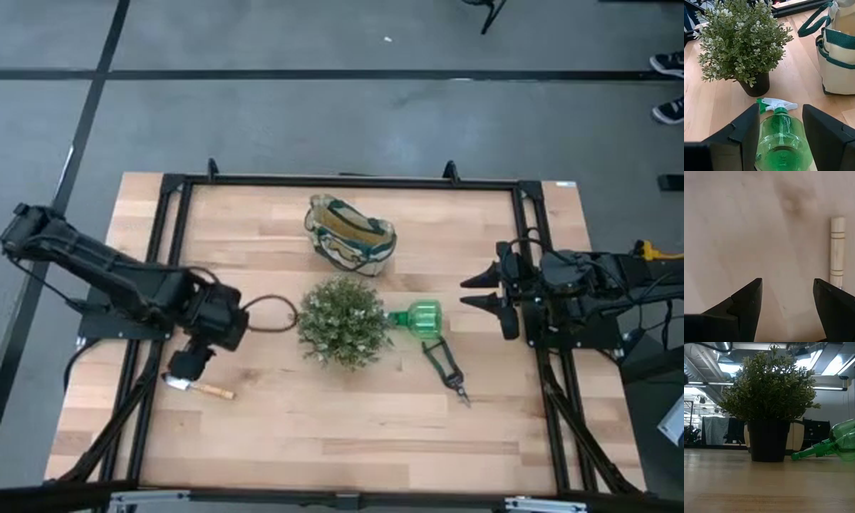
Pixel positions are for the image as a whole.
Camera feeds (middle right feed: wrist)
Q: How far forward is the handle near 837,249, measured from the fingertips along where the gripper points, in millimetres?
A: I'd say 100 mm.
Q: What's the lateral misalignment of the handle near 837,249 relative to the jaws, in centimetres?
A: 7.5 cm to the right to line up with the handle near 837,249.
